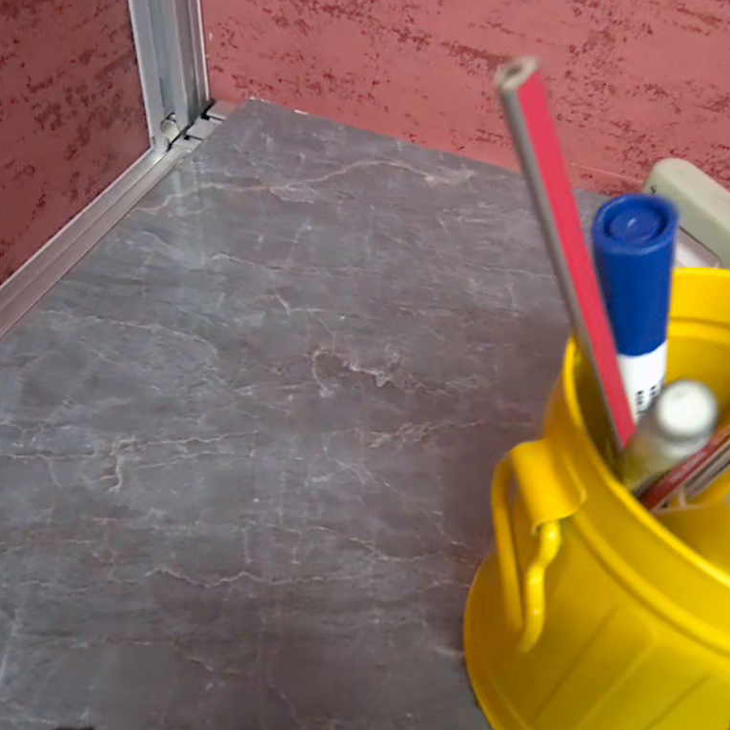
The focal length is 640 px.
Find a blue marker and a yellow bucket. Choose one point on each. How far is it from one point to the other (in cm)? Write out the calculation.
Blue marker: pixel (637, 291), depth: about 12.9 cm
Yellow bucket: pixel (685, 666), depth: about 12.5 cm
Gap across the image: about 6.9 cm
Depth gap = 12.9 - 12.5 = 0.4 cm
Total distance = sqrt(gap across the image^2 + depth gap^2) = sqrt(6.9^2 + 0.4^2) = 6.9 cm
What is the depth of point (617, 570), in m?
0.123
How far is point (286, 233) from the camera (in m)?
0.343
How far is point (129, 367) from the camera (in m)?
0.270
